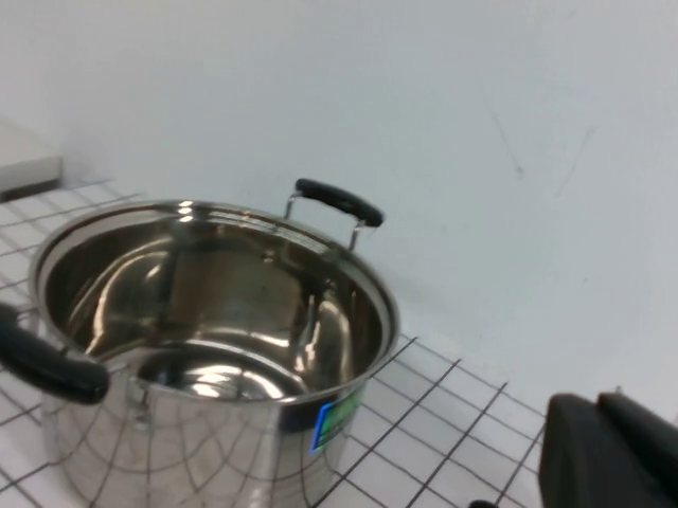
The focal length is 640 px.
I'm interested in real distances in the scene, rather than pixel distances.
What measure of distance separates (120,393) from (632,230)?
0.39m

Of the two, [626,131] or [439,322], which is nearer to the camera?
[626,131]

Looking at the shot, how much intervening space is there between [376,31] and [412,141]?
0.10 m

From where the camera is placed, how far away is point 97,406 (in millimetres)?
332

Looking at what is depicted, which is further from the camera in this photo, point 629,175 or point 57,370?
point 629,175

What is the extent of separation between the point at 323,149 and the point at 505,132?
18.0cm

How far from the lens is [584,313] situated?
1.796ft

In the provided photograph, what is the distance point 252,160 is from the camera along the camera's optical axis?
2.209ft

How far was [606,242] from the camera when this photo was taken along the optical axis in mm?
516

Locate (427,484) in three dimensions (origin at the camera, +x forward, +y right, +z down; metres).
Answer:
(0.481, 0.067, 0.161)

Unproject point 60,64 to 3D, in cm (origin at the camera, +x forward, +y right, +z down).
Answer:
(76.4, -32.5, -24.1)

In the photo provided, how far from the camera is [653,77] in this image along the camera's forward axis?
1.498 ft

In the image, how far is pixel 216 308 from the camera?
51.4 cm

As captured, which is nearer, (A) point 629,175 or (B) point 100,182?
(A) point 629,175

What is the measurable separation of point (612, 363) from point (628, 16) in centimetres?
27.7

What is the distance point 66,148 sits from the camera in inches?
31.93

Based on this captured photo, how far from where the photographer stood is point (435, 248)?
0.60 m

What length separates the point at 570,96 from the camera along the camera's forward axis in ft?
1.61

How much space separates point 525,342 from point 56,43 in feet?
2.04

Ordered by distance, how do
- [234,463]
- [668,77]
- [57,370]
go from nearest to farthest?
[57,370], [234,463], [668,77]

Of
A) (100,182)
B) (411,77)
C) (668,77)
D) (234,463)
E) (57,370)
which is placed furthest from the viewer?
(100,182)

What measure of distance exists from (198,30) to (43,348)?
0.47 metres

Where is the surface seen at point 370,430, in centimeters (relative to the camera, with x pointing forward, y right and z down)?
(51.7, 2.7, 13.0)
